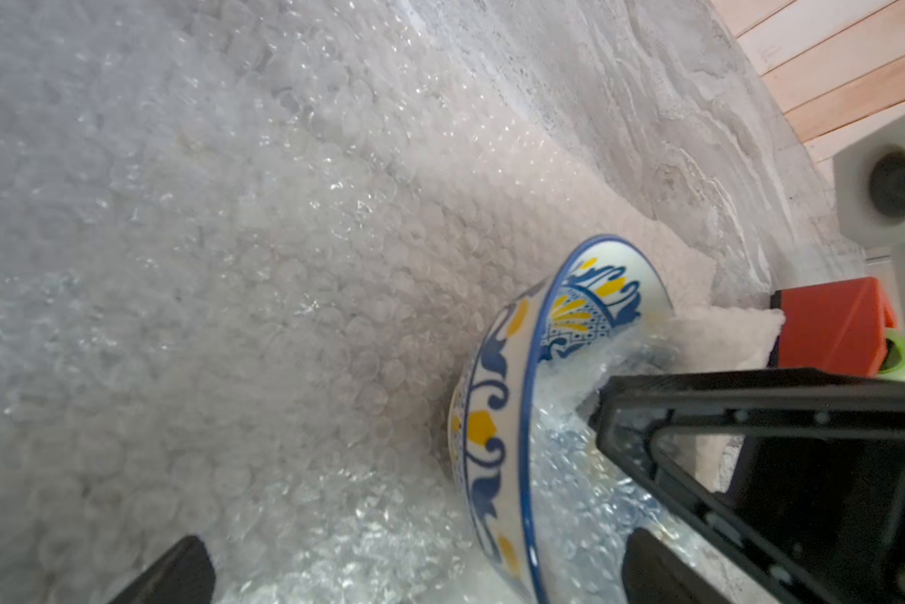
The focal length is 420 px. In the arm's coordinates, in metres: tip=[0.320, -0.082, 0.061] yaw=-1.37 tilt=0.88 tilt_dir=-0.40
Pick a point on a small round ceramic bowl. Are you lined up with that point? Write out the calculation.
Small round ceramic bowl: at (605, 290)
Where the gripper would land, going straight down: (331, 511)
Gap right in the image ≈ 0.082 m
Gap up in the image ≈ 0.069 m
Image right, in the arm's axes = (cos(yaw), sin(yaw)) = (cos(-1.37), sin(-1.37)) = (0.199, -0.980)
Image up, in the arm's axes = (-sin(yaw), cos(yaw)) = (0.980, 0.199)
Move = gap right · image right + gap up · image up = 0.082 · (0.199, -0.980) + 0.069 · (0.980, 0.199) = (0.084, -0.067) m
New position = tip + move = (0.320, -0.082) + (0.084, -0.067) = (0.404, -0.149) m
Length of the move = √(0.084² + (-0.067)²) = 0.107 m
Lined up (within 0.02 m)? 0.107 ≥ 0.02, so no
